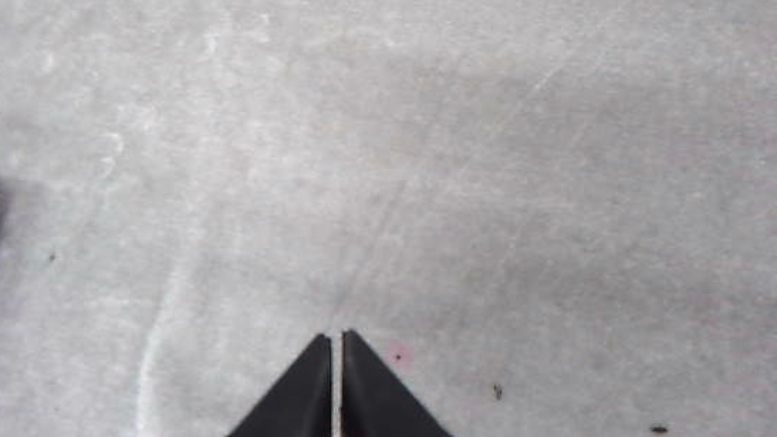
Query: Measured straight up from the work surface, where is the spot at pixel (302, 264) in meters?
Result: It's 0.000 meters up.
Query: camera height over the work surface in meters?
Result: The camera is at 0.247 meters.
